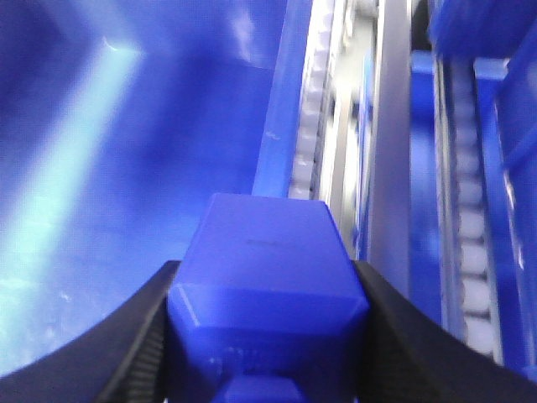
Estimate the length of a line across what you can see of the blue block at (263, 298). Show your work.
True size ≈ 4.2 cm
Edge pixels: (169, 298), (366, 298)
Size in the image = 366 - 169 = 197 px
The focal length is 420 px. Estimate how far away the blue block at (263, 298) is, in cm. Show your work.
Distance from the camera = focal length × true size / size in the image = 420 × 4.2 / 197 = 9.0 cm
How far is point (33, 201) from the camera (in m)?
0.411
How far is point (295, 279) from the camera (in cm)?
9.0
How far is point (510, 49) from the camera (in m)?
0.464
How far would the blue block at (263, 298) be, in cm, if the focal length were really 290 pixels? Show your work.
Distance from the camera = focal length × true size / size in the image = 290 × 4.2 / 197 = 6.2 cm
